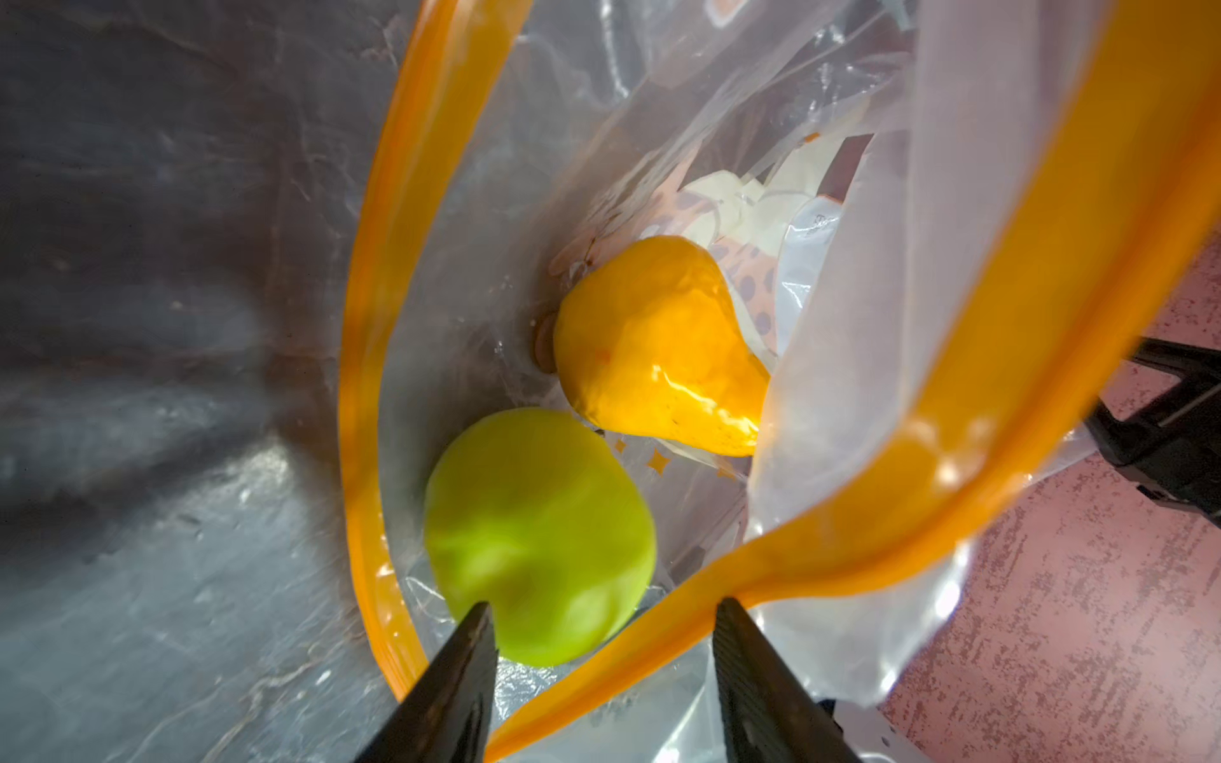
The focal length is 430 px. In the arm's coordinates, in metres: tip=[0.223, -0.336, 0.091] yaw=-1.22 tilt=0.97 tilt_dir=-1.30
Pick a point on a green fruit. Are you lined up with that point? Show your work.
Green fruit: at (538, 528)
Where the gripper would land if lowered vertically: (453, 512)
Error right in the image ≈ 0.012 m
Error up in the image ≈ -0.004 m
Image right, in the arm's axes = (cos(yaw), sin(yaw)) = (cos(-1.22), sin(-1.22)) = (0.344, -0.939)
Image up, in the arm's axes = (-sin(yaw), cos(yaw)) = (0.939, 0.344)
Move = error right × image right + error up × image up = 0.012 × (0.344, -0.939) + (-0.004) × (0.939, 0.344) = (0.000, -0.013) m
Target = tip + move = (0.223, -0.336) + (0.000, -0.013) = (0.223, -0.349) m
Length of the move = √(0.000² + (-0.013)²) = 0.013 m
Lined up (within 0.02 m)? 0.013 < 0.02, so yes
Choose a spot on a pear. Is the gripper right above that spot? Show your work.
Pear: at (654, 343)
Where the gripper would land if lowered vertically: (453, 512)
Error right in the image ≈ 0.071 m
Error up in the image ≈ 0.027 m
Image right, in the arm's axes = (cos(yaw), sin(yaw)) = (cos(-1.22), sin(-1.22)) = (0.344, -0.939)
Image up, in the arm's axes = (-sin(yaw), cos(yaw)) = (0.939, 0.344)
Move = error right × image right + error up × image up = 0.071 × (0.344, -0.939) + 0.027 × (0.939, 0.344) = (0.050, -0.057) m
Target = tip + move = (0.223, -0.336) + (0.050, -0.057) = (0.273, -0.393) m
Length of the move = √(0.050² + (-0.057)²) = 0.076 m
Lined up (within 0.02 m)? 0.076 ≥ 0.02, so no
